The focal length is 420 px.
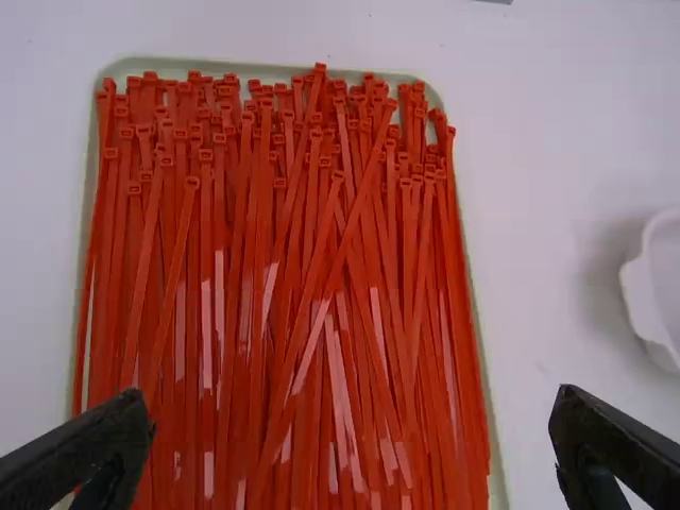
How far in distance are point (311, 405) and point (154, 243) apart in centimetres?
14.1

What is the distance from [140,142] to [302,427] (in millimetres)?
210

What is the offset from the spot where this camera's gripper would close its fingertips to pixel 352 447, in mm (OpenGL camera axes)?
(1, -80, -156)

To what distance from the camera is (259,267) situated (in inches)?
10.45

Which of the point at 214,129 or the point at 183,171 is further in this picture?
the point at 214,129

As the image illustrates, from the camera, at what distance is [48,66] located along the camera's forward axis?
0.959ft

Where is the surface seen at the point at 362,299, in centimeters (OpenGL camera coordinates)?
(0.9, -2.6, -27.5)

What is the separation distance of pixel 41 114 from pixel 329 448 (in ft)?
0.964

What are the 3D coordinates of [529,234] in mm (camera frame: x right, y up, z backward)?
(147, 20, -337)

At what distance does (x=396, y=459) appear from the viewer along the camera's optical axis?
0.837ft

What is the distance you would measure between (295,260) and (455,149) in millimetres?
171

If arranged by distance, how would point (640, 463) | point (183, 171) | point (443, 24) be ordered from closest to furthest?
1. point (640, 463)
2. point (183, 171)
3. point (443, 24)

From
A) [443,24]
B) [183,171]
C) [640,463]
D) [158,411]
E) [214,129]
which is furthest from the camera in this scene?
[443,24]

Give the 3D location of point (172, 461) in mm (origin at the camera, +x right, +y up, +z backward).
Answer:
(-99, -114, -232)

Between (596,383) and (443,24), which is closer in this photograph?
(596,383)

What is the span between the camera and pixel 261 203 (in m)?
0.275

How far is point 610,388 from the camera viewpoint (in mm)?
314

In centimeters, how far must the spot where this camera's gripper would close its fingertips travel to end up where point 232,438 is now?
17.7

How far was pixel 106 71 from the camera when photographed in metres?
0.292

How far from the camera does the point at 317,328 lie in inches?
10.31

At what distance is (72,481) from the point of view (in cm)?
7.0

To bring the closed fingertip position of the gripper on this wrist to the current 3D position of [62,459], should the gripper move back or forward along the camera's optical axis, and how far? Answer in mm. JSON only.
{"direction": "back", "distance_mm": 28}

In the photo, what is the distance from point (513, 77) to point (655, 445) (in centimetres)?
38.7

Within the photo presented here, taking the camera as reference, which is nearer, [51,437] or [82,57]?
[51,437]

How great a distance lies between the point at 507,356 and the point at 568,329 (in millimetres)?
59

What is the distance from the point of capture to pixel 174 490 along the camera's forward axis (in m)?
0.228

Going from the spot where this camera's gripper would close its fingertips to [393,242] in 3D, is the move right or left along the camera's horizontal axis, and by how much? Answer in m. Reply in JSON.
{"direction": "right", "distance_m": 0.031}
